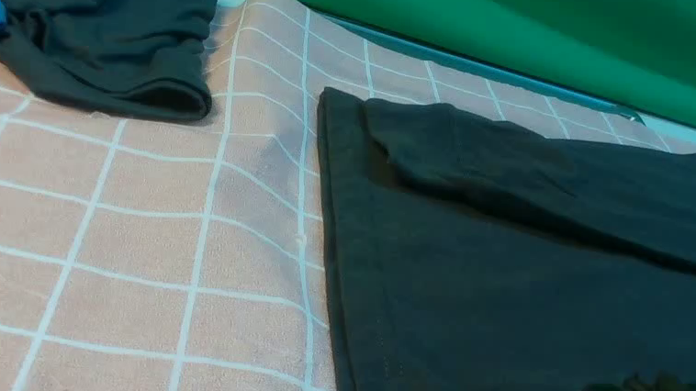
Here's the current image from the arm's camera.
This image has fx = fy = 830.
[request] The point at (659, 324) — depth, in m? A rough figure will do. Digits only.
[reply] 0.41
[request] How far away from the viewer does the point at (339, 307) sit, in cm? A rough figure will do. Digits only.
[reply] 34
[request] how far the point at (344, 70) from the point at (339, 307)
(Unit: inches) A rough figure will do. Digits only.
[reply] 9
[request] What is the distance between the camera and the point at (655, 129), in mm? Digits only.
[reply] 640
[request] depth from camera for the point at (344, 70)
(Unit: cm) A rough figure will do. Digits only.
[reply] 54
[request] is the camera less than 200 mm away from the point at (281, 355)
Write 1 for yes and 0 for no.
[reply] 0
